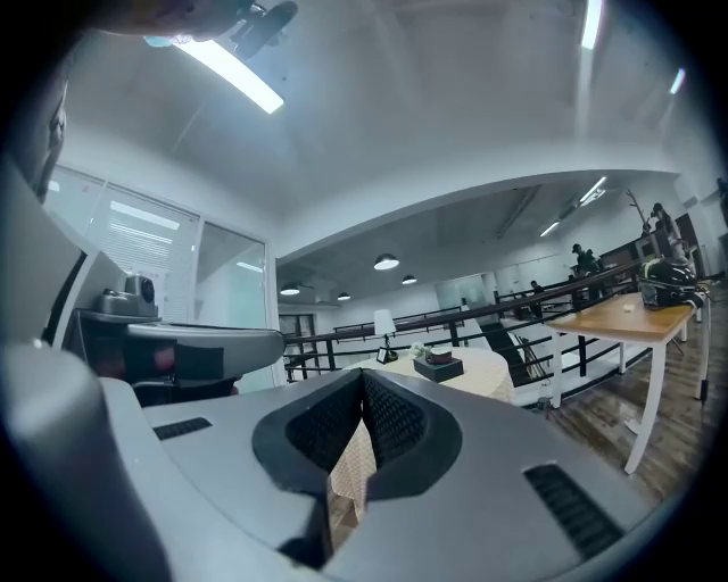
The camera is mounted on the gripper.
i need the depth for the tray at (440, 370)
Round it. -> 0.7m
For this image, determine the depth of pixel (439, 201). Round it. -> 1.7m
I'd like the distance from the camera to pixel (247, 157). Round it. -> 1.8m
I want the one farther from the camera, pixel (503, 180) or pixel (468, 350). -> pixel (503, 180)
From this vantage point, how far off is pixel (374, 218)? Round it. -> 1.9m
